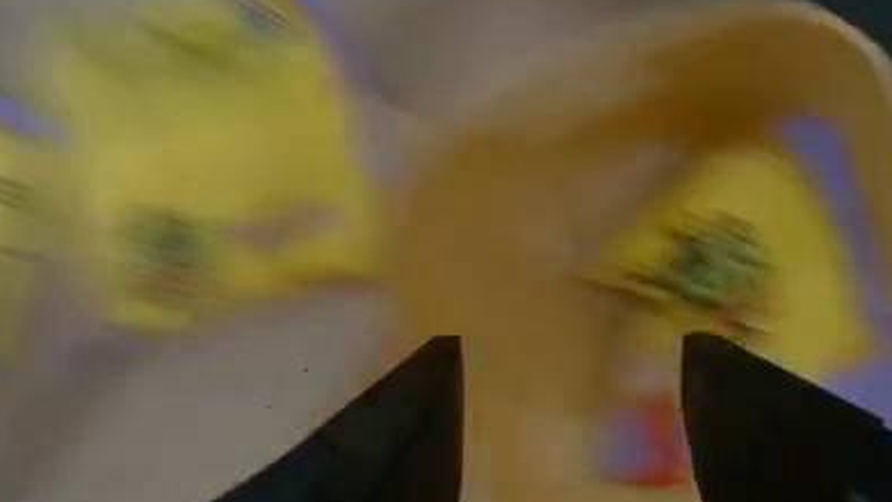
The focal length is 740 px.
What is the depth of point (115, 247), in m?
0.170
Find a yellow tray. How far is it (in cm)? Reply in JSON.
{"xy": [726, 65], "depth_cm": 14.6}
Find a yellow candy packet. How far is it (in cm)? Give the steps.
Location: (195, 85)
Opposite edges: (164, 0), (251, 298)
Apparent size = sqrt((251 - 164)^2 + (298 - 0)^2) = 310 px
Physical size ≈ 7.5 cm
Depth = focal length * physical size / apparent size = 740 * 7.5 / 310 = 17.9 cm
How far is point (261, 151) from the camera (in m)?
0.174
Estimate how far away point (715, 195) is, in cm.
15.6
